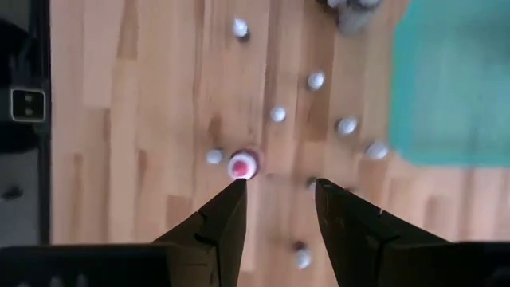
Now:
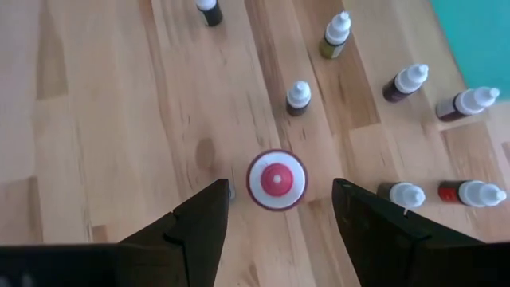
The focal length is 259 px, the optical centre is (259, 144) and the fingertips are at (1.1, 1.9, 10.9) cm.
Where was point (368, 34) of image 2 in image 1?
[341, 82]
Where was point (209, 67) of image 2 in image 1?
[232, 71]
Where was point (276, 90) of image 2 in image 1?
[269, 100]
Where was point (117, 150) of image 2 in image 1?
[161, 106]
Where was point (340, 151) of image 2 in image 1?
[295, 151]
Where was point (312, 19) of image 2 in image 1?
[309, 62]
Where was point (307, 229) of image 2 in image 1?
[262, 190]
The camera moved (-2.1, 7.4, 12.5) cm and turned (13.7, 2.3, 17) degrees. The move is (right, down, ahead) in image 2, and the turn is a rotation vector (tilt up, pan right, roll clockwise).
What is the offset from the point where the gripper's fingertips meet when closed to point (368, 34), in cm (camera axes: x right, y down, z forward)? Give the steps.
Match in image 1: (341, 82)
Lens distortion: small
Corrected for the turn = (341, 82) rotated by (-13.7, -2.3, -17) degrees = (315, 126)
Disparity in y = 126 − 34 = 92 px
Pixels from centre = 126 − 144 = -18 px
Depth = (focal length × move down − pixels from centre × move ahead) ÷ disparity = (259 × 7.4 − (-18) × 12.5) ÷ 92 = (1916.6 − (-225)) ÷ 92 = 2141.6 ÷ 92 = 23.3 cm
Right of the camera = (x − centre x) × depth ÷ focal length = (368 − 259) × 23.3 ÷ 259 = 9.8 cm
Down from the camera = (y − centre y) × depth ÷ focal length = (34 − 144) × 23.3 ÷ 259 = -9.9 cm
Offset = (right, down, depth) − fingertips = (9.8, -9.9, 23.3) − (1.1, 1.9, 10.9) = (8.7, -11.8, 12.4) cm
If I closed now, would that point be between the fingertips? no
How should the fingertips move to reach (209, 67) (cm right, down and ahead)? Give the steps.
Match in image 1: (232, 71)
Lens distortion: small
Corrected for the turn = (232, 71) rotated by (-13.7, -2.3, -17) degrees = (212, 146)
Disparity in y = 146 − 67 = 79 px
Pixels from centre = 146 − 144 = 2 px
Depth = (focal length × move down − pixels from centre × move ahead) ÷ disparity = (259 × 7.4 − 2 × 12.5) ÷ 79 = (1916.6 − 25) ÷ 79 = 1891.6 ÷ 79 = 23.9 cm
Right of the camera = (x − centre x) × depth ÷ focal length = (209 − 259) × 23.9 ÷ 259 = -4.6 cm
Down from the camera = (y − centre y) × depth ÷ focal length = (67 − 144) × 23.9 ÷ 259 = -7.1 cm
Offset = (right, down, depth) − fingertips = (-4.6, -7.1, 23.9) − (1.1, 1.9, 10.9) = (-5.7, -9.0, 13.0) cm
If I closed now, would that point be between the fingertips? no
